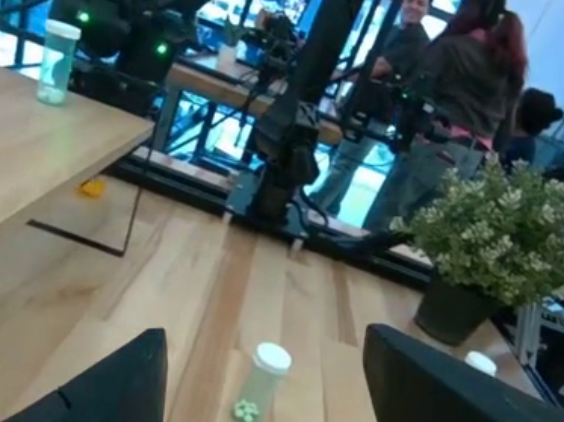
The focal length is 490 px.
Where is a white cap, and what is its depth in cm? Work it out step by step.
Position in the image: (272, 359)
Edges: (256, 350), (289, 367)
Size in pixels = √((289 − 256)² + (367 − 350)²) = 37 px
Actual size ≈ 2.7 cm
Depth = focal length × actual size ÷ size in pixels = 490 × 2.7 ÷ 37 = 35.8 cm
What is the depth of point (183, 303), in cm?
49.1
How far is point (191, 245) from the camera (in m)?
0.608
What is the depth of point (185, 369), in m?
0.406
